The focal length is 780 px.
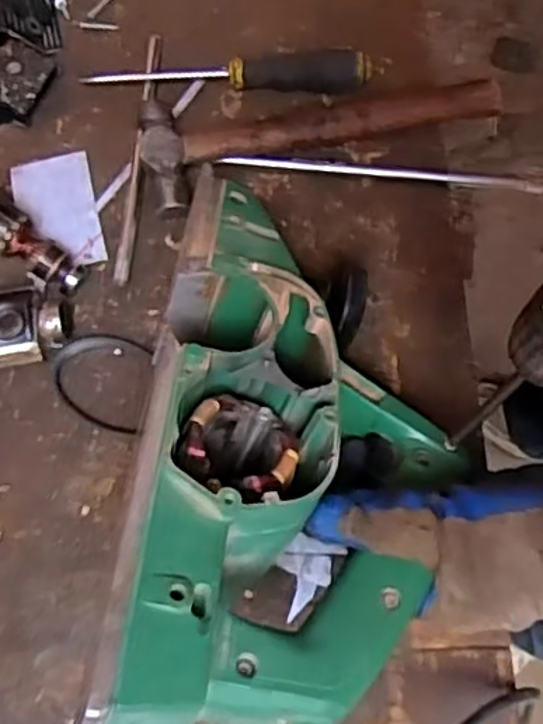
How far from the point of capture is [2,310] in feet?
1.475

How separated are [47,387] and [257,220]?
0.531ft

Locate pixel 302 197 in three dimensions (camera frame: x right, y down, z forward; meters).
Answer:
(0.021, -0.109, 0.509)

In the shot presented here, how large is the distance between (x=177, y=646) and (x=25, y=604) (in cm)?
19.1

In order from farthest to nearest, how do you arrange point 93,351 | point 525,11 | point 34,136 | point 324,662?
point 525,11
point 34,136
point 93,351
point 324,662

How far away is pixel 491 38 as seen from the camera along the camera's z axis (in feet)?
4.810

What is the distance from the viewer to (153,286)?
0.492 metres

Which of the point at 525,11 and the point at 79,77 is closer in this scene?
the point at 79,77

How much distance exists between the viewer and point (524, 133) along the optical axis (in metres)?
1.401

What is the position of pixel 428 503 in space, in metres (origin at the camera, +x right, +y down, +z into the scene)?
(0.069, 0.061, 0.340)

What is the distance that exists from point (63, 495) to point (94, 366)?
0.078 meters

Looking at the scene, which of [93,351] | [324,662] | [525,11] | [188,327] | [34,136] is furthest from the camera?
[525,11]

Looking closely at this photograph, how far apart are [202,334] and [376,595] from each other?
6.38 inches

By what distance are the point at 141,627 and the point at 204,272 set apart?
178 mm

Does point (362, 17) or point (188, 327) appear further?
point (362, 17)

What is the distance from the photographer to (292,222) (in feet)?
1.649

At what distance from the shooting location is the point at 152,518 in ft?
0.993

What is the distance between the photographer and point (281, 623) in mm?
432

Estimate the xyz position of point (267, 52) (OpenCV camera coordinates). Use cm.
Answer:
(-0.3, -22.1, 54.8)

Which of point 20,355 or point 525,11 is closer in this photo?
point 20,355

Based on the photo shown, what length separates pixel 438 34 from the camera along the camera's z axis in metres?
1.463

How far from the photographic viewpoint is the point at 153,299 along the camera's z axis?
490mm

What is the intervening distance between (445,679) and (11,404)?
11.46 inches
